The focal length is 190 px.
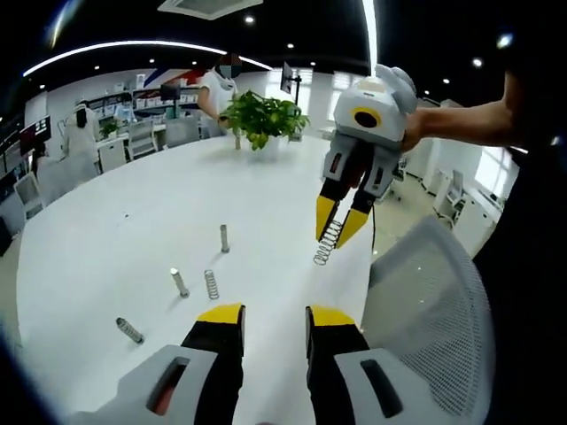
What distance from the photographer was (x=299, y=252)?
1.191 ft

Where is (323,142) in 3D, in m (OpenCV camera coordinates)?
(0.425, -0.762, 1.652)

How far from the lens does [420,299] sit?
222 mm

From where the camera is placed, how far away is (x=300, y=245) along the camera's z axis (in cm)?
38.1

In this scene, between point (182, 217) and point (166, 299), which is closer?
point (166, 299)

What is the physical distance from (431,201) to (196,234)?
15.235 ft

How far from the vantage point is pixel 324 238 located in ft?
0.69

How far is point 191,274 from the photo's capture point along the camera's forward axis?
28.4 centimetres

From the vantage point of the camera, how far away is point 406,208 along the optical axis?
263.7 cm

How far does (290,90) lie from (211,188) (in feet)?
6.98

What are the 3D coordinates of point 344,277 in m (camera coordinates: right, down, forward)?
(0.118, 0.103, 0.318)

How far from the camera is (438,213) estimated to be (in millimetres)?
2485

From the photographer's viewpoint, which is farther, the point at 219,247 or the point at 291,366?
the point at 219,247

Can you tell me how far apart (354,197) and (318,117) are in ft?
18.89

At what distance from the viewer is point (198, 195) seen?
0.51 m

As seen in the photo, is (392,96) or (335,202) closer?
(392,96)

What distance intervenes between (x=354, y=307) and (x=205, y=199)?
1.468ft
